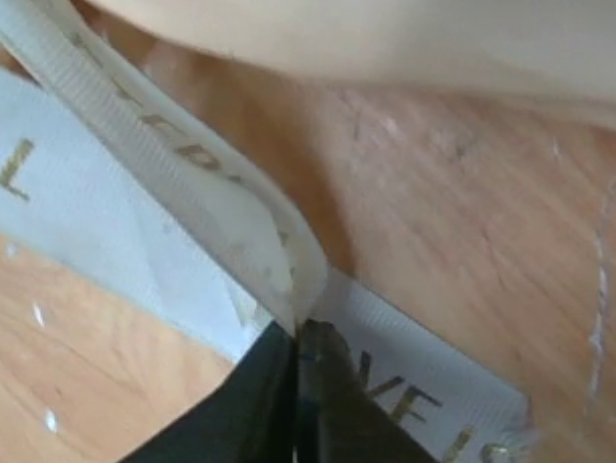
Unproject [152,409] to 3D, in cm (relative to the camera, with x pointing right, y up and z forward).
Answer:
(-2.9, -3.4, 16.7)

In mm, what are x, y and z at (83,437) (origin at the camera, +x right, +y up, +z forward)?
(-44, -41, 172)

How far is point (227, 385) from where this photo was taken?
0.110 meters

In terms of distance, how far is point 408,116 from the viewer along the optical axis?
145 mm

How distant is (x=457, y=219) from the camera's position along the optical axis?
0.472ft

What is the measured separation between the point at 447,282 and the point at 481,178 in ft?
0.060

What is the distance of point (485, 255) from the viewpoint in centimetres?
14.3

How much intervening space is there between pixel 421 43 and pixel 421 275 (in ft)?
0.174

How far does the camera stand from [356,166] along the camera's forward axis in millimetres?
149

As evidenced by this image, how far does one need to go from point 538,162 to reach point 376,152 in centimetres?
2.7

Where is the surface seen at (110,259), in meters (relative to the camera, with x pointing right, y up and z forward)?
(-0.033, -0.005, 0.147)

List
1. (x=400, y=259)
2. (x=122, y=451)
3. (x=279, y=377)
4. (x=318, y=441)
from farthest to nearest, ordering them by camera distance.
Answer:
(x=122, y=451) → (x=400, y=259) → (x=279, y=377) → (x=318, y=441)

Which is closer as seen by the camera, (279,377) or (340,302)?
(279,377)

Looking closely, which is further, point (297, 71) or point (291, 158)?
point (291, 158)

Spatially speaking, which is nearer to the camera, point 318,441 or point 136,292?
point 318,441

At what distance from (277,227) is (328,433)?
5.5 centimetres

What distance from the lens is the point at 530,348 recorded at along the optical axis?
0.142m

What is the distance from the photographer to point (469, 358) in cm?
14.5

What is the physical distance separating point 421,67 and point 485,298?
50 millimetres

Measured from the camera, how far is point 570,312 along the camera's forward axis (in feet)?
0.456

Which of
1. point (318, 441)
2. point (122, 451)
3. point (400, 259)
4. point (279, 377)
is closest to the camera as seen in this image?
point (318, 441)

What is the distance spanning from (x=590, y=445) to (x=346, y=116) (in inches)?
2.67

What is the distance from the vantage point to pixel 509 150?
14.0 cm
